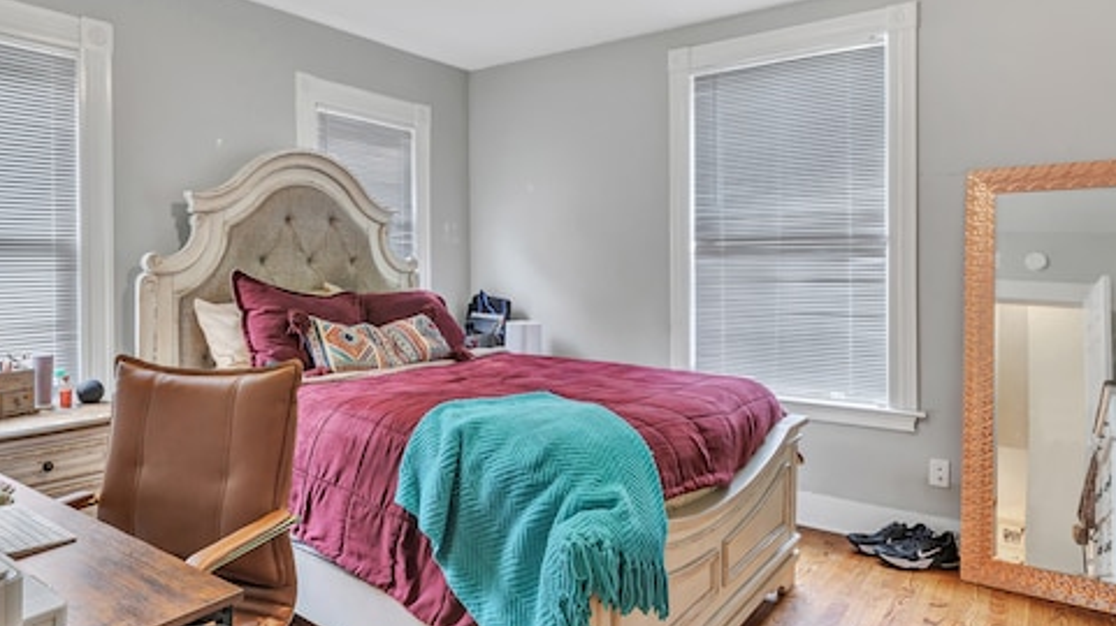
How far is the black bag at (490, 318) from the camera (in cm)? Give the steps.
Edges: (483, 290), (483, 348)
True size ≈ 35.7 cm
Size in the image = 348 - 290 = 58 px
Focal length ≈ 730 px
Distance from the camera = focal length × true size / size in the image = 730 × 35.7 / 58 = 449.3 cm
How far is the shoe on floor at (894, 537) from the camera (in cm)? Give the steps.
Edges: (851, 546), (928, 526)
True size ≈ 34.9 cm
Size in the image = √((928 - 851)² + (546 - 526)²) = 80 px
Distance from the camera = focal length × true size / size in the image = 730 × 34.9 / 80 = 318.5 cm
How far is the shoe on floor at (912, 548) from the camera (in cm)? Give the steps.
Edges: (876, 552), (958, 550)
True size ≈ 34.8 cm
Size in the image = √((958 - 876)² + (552 - 550)²) = 82 px
Distance from the camera = focal length × true size / size in the image = 730 × 34.8 / 82 = 309.8 cm
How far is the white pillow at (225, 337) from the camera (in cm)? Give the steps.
Edges: (215, 302), (229, 368)
True size ≈ 28.5 cm
Size in the image = √((229 - 215)² + (368 - 302)²) = 67 px
Distance from the camera = focal length × true size / size in the image = 730 × 28.5 / 67 = 310.5 cm
